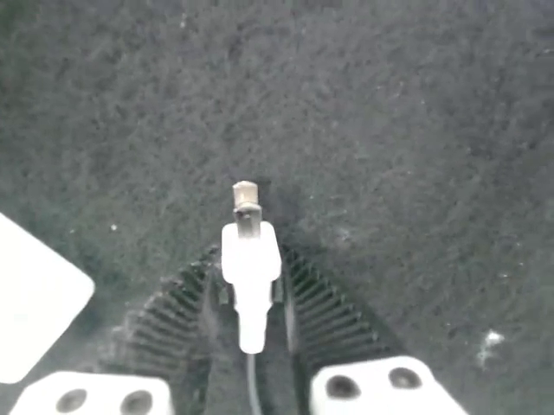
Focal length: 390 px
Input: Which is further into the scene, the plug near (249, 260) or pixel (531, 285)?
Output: Pixel (531, 285).
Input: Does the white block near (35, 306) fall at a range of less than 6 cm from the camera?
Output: No.
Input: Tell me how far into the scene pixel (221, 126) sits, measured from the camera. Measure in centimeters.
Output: Roughly 10.8 cm.
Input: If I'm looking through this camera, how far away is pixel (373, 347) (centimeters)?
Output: Roughly 8.5 cm.
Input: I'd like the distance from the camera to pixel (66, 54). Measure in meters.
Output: Roughly 0.100 m.
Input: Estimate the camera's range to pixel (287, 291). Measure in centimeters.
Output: Roughly 10.4 cm.
